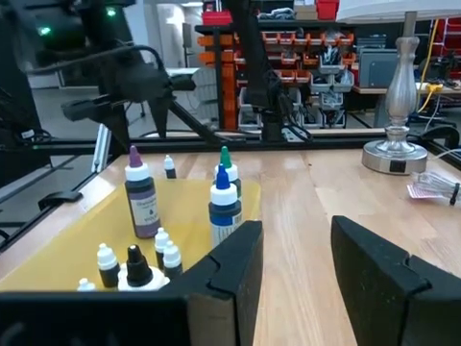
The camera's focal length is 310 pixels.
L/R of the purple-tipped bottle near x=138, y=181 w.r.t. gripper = left
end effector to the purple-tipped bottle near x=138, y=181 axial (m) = 0.250
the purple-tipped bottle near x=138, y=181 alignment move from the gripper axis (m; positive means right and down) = [-0.167, 0.083]
